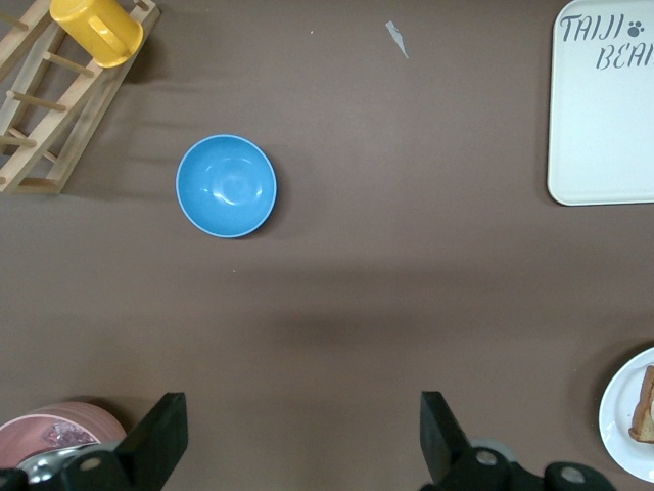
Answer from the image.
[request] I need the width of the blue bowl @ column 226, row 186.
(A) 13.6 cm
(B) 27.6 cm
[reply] (A)
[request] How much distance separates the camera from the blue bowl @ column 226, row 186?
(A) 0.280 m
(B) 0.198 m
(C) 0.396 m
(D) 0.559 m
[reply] (D)
